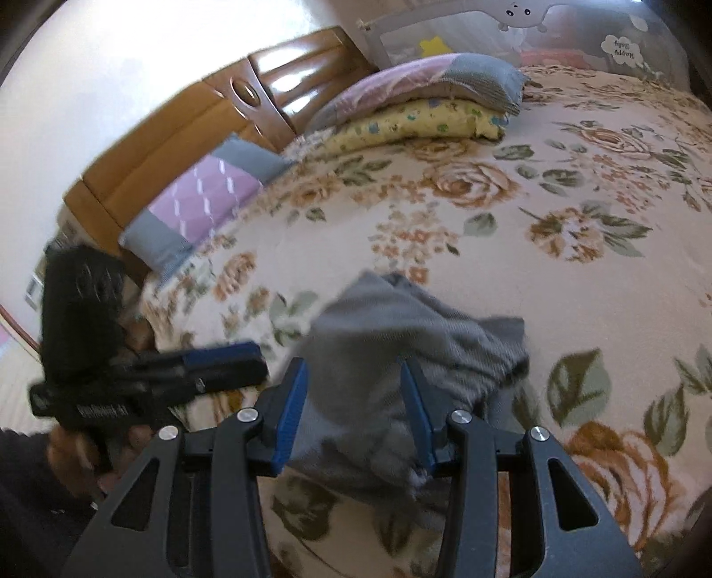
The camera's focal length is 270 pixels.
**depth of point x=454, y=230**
31.8 cm

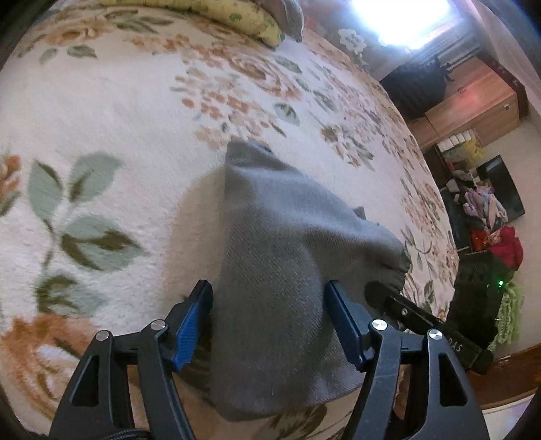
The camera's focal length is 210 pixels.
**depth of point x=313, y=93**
33.7 cm

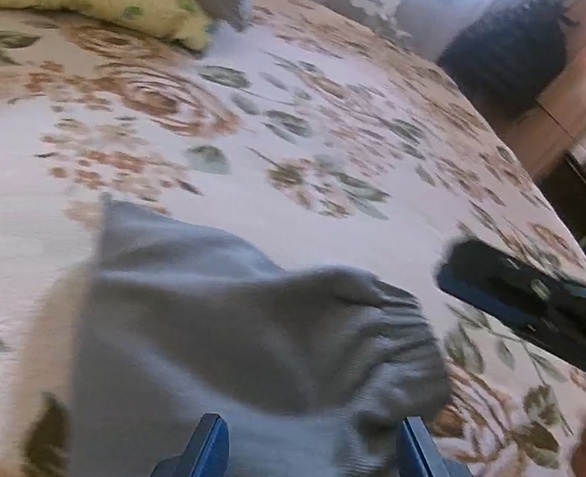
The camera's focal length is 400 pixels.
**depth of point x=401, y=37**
158.1 cm

